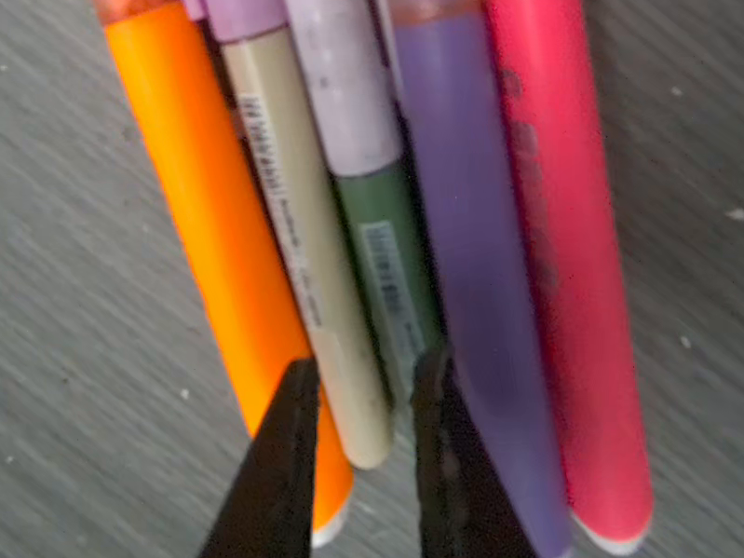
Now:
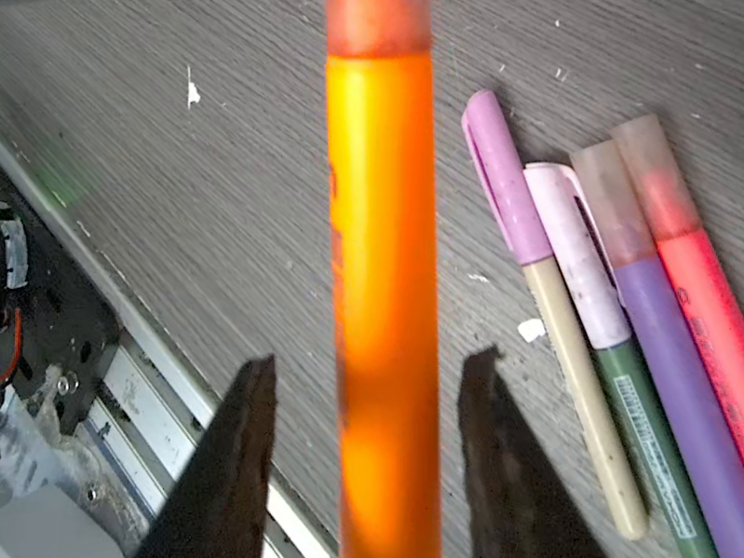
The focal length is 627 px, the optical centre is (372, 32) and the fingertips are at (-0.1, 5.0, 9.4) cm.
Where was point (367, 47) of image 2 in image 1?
out of view
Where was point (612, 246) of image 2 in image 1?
out of view
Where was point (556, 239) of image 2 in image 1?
out of view
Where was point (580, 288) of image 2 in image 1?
[325, 71]
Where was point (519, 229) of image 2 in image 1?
out of view
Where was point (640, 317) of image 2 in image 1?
[425, 120]
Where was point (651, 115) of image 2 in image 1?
out of view
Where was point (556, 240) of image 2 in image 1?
out of view
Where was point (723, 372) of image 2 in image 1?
[548, 209]
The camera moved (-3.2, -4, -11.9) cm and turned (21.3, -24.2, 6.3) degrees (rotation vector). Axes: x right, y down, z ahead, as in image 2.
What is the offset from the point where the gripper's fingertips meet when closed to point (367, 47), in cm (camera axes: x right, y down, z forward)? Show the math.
In image 1: out of view, so can't triangulate
Depth by eye ≈ 7.8 cm
Right of the camera = (x − centre x) × depth ÷ focal length = (367 − 372) × 7.8 ÷ 627 = -0.1 cm
Down from the camera = (y − centre y) × depth ÷ focal length = (47 − 32) × 7.8 ÷ 627 = 0.2 cm
Offset = (right, down, depth) − fingertips = (-0.1, 0.2, 7.8) − (-0.1, 5.0, 9.4) = (0.0, -4.8, -1.6) cm
Is that point where the fingertips would close? no
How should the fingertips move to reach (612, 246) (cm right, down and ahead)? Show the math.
In image 1: out of view, so can't triangulate
Depth by eye ≈ 19.9 cm
Right of the camera ≈ 7.6 cm
Down from the camera ≈ 6.4 cm
Offset = (right, down, depth) − fingertips = (7.6, 6.4, 19.9) − (-0.1, 5.0, 9.4) = (7.7, 1.4, 10.5) cm
Is that point where the fingertips would close? no
